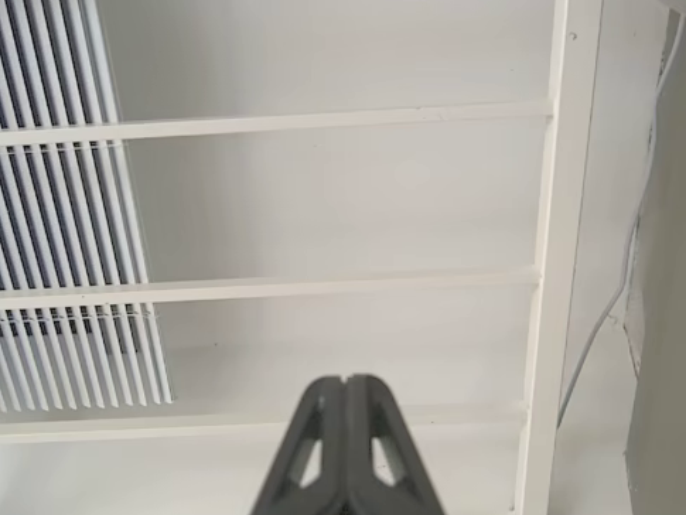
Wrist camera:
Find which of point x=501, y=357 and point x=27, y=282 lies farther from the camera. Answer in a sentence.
Point x=501, y=357, it's more distant.

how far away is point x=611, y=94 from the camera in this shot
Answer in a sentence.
It's about 0.962 m away.

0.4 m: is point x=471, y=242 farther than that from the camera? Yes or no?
Yes.

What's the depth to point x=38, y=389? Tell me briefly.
0.914 m from the camera.

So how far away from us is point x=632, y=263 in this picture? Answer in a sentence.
It's about 1.009 m away.

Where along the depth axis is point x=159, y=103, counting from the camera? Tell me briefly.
0.985 m, roughly.

